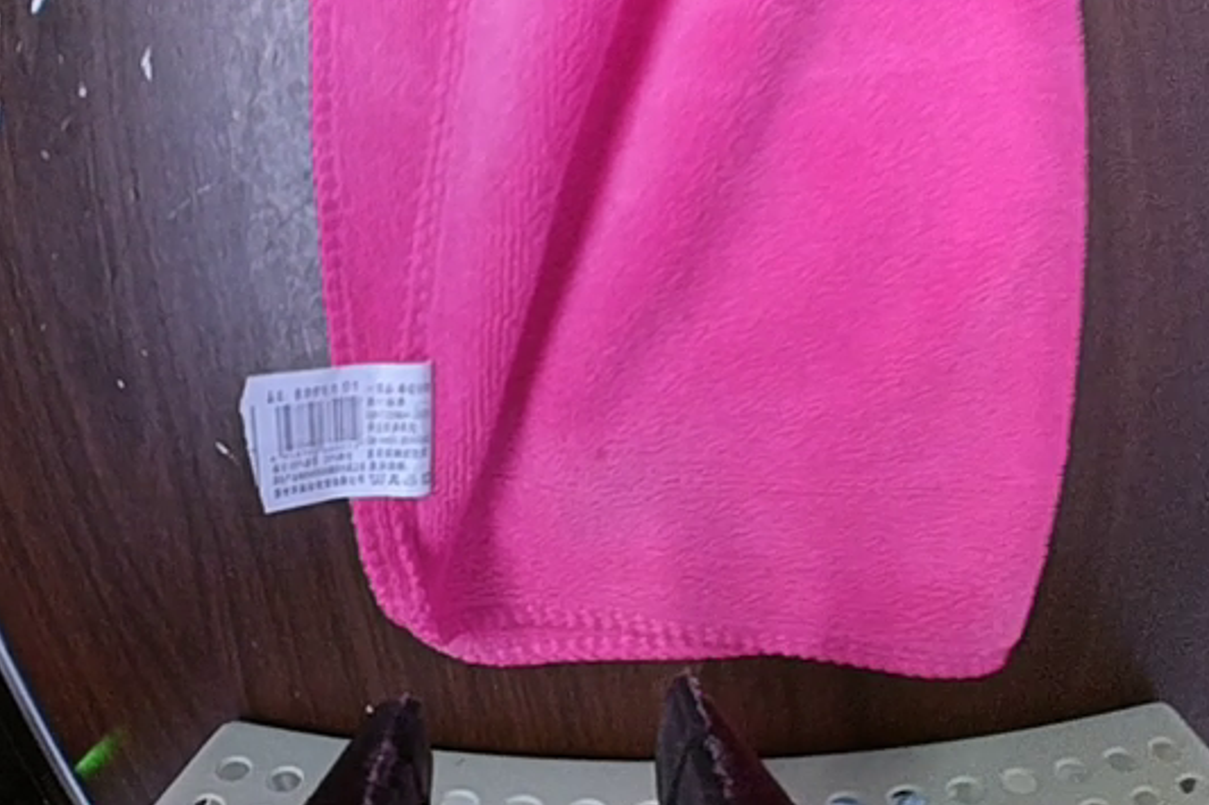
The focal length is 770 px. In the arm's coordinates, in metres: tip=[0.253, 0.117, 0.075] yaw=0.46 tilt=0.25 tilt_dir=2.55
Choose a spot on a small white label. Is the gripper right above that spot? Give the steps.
Small white label: pixel (336, 431)
Going straight down, the gripper lands at: (581, 536)
Offset right in the image ≈ -0.040 m
Offset up in the image ≈ 0.029 m
Image right, in the arm's axes = (cos(yaw), sin(yaw)) = (cos(0.46), sin(0.46)) = (0.896, 0.444)
Image up, in the arm's axes = (-sin(yaw), cos(yaw)) = (-0.444, 0.896)
Move = offset right × image right + offset up × image up = -0.040 × (0.896, 0.444) + 0.029 × (-0.444, 0.896) = (-0.049, 0.008) m
New position = tip + move = (0.253, 0.117) + (-0.049, 0.008) = (0.204, 0.125) m
Length of the move = √((-0.049)² + 0.008²) = 0.050 m
Lined up (within 0.02 m)? 0.050 ≥ 0.02, so no
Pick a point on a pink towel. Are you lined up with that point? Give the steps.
Pink towel: pixel (699, 96)
Going straight down, the gripper lands at: (581, 536)
Offset right in the image ≈ 0.021 m
Offset up in the image ≈ 0.085 m
Image right, in the arm's axes = (cos(yaw), sin(yaw)) = (cos(0.46), sin(0.46)) = (0.896, 0.444)
Image up, in the arm's axes = (-sin(yaw), cos(yaw)) = (-0.444, 0.896)
Move = offset right × image right + offset up × image up = 0.021 × (0.896, 0.444) + 0.085 × (-0.444, 0.896) = (-0.019, 0.085) m
New position = tip + move = (0.253, 0.117) + (-0.019, 0.085) = (0.234, 0.202) m
Length of the move = √((-0.019)² + 0.085²) = 0.087 m
Lined up (within 0.02 m)? 0.087 ≥ 0.02, so no
